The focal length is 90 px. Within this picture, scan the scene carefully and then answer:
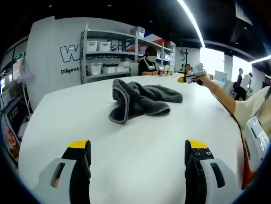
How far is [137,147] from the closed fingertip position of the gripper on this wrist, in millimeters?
78

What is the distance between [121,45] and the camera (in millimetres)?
2602

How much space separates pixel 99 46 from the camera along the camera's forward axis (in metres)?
1.65

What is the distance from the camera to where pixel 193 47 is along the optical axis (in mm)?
4126

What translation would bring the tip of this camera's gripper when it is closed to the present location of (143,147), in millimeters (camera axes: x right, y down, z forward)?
(17, 50, 60)

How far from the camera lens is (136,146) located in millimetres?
186

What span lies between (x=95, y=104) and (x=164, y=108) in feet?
0.95

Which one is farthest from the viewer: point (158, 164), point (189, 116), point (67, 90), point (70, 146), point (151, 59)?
point (151, 59)

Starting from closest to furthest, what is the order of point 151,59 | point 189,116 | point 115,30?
point 189,116, point 151,59, point 115,30

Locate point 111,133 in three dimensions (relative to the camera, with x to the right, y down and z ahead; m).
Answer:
(-0.067, 0.082, 0.219)

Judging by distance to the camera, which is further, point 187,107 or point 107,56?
point 107,56

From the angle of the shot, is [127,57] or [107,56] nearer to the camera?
[107,56]

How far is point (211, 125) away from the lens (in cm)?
23.7

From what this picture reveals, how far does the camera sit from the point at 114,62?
104.74 inches

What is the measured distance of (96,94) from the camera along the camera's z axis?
0.50 meters

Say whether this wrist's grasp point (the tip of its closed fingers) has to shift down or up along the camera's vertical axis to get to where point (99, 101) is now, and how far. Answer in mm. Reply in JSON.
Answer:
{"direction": "up", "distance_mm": 52}

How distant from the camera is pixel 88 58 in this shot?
203.6cm

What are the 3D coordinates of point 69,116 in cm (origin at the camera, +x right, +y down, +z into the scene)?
(-25.8, 5.5, 26.7)

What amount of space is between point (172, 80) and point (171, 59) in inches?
143.16

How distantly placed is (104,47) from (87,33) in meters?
0.61

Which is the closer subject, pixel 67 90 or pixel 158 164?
pixel 158 164

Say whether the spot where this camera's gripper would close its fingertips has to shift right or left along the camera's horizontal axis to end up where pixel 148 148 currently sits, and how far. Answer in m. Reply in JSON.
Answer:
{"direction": "right", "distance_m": 0.028}

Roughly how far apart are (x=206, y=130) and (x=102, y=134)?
1.039 feet

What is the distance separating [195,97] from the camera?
520 millimetres

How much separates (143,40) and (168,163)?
3138 millimetres

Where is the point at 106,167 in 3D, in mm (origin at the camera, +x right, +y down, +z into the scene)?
(-59, 122, 129)

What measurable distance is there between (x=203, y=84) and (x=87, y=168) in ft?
1.96
